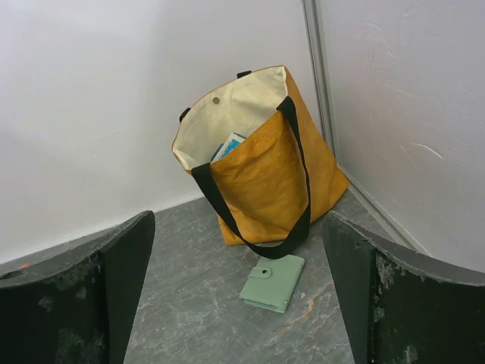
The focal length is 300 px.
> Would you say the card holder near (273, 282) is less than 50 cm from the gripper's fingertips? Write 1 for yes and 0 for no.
1
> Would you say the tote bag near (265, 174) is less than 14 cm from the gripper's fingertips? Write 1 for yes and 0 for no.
0
